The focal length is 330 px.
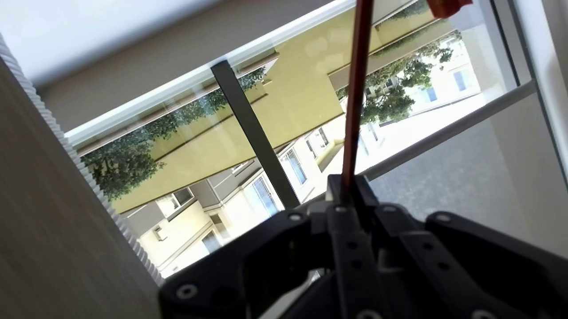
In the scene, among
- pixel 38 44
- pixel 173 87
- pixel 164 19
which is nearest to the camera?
pixel 38 44

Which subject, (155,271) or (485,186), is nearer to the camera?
(155,271)

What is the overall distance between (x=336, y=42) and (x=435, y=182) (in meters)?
0.535

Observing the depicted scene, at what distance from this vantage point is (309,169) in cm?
104.3

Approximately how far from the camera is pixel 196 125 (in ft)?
3.203

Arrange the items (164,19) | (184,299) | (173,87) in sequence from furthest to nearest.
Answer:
(173,87) > (164,19) > (184,299)

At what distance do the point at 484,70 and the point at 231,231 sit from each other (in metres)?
1.030

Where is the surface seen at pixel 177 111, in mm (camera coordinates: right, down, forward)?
(-322, -146, 961)

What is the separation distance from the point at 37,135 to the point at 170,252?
0.959m

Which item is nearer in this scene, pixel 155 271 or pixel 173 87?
pixel 155 271

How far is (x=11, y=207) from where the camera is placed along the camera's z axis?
13.9 cm

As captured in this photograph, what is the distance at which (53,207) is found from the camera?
0.513ft

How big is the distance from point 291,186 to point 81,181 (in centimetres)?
80.7

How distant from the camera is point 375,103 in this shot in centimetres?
112.9

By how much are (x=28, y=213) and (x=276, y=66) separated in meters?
0.893

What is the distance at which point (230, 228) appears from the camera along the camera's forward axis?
1048 mm

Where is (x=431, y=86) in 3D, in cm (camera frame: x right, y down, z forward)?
(51.3, -26.5, 115.4)

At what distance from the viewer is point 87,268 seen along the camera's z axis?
0.160 metres

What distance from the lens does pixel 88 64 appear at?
71.2 centimetres

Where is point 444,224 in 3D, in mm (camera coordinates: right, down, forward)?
(56, 23, 116)

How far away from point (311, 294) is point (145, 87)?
2.522ft

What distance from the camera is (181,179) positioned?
100.6 centimetres

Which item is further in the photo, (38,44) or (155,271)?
(38,44)
